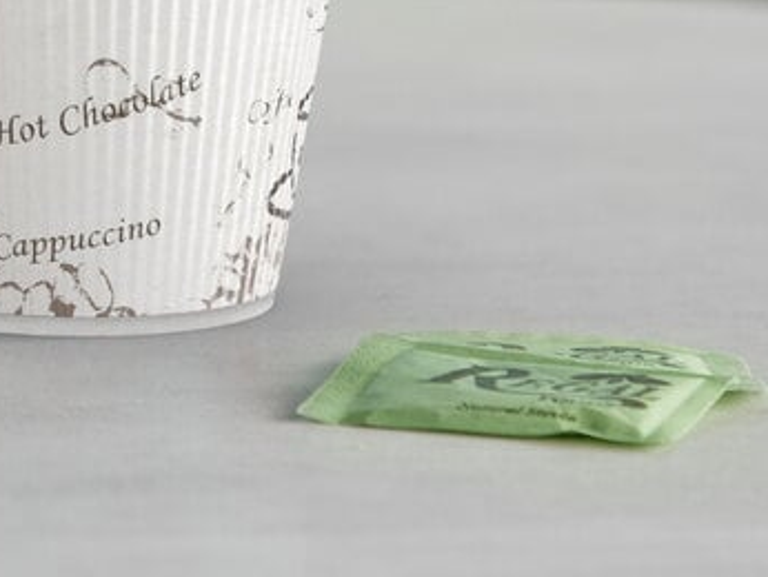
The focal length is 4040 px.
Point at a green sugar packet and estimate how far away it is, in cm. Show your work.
Location: (529, 387)
Edges: (320, 387), (755, 387)
Size in the image = 755 - 320 = 435 px
Actual size ≈ 6.4 cm
Distance from the camera = focal length × actual size / size in the image = 4040 × 6.4 / 435 = 59.4 cm
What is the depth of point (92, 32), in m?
0.614
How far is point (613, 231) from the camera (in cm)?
68.9
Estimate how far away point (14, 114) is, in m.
0.619
